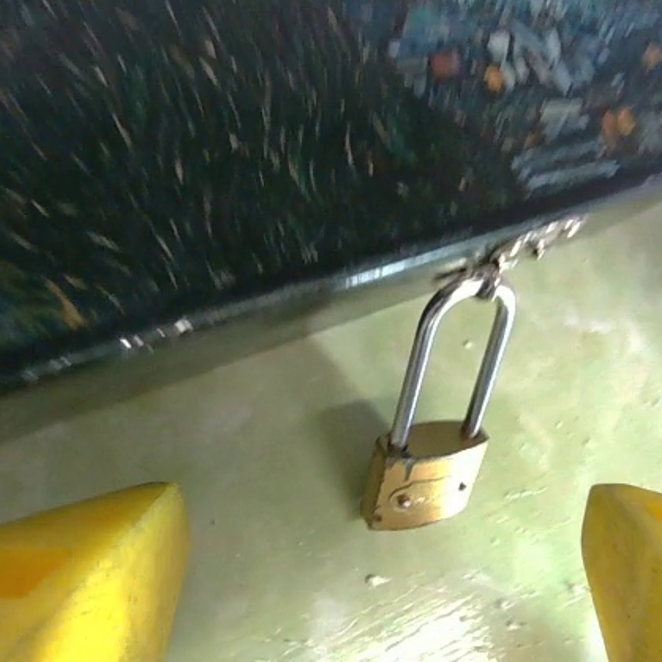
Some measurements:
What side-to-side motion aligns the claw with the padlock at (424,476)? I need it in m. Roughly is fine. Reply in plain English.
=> 0.01 m right or so.
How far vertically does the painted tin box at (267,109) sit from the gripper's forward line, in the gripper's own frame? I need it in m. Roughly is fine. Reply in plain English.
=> Nudge it 0.05 m up.
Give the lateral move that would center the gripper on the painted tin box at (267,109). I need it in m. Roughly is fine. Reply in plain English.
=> 0.02 m left to line up with the painted tin box at (267,109).
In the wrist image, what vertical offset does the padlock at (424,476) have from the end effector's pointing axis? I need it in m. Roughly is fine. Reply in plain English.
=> The padlock at (424,476) is 0.04 m down.
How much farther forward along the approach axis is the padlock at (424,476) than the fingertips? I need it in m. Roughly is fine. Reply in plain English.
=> I'd say 0.04 m.
